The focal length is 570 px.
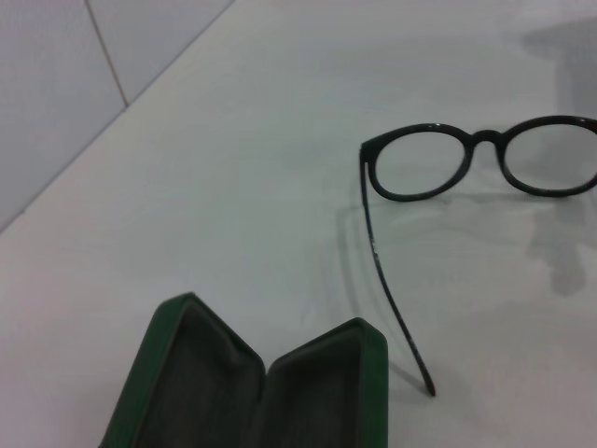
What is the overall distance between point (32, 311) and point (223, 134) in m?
0.193

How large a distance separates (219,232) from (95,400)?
12.6 centimetres

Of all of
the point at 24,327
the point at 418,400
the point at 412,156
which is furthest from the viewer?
the point at 412,156

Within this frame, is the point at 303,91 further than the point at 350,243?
Yes

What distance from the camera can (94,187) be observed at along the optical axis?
421mm

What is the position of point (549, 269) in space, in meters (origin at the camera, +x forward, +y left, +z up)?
(0.308, -0.138, -0.023)

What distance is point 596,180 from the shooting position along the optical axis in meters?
0.332

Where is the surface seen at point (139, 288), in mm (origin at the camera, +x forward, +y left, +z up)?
(340, 91, -37)

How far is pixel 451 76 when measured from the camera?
18.43 inches

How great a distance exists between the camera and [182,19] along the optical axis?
21.86 inches

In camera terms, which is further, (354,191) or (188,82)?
(188,82)

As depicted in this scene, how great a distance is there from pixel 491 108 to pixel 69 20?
317 mm

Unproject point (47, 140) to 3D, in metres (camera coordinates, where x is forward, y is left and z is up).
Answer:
(0.417, 0.178, 0.063)

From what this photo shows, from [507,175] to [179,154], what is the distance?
0.779ft

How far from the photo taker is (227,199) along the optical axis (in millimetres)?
390

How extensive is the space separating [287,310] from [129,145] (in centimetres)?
22.2

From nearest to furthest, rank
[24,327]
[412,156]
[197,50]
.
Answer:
1. [24,327]
2. [412,156]
3. [197,50]

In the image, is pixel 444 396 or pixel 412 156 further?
pixel 412 156

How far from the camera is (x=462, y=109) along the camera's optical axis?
16.96 inches

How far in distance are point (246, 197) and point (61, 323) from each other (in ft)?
0.460

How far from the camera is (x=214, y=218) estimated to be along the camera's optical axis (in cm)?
37.7

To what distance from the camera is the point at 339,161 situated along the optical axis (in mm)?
404

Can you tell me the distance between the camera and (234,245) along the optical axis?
0.356 meters
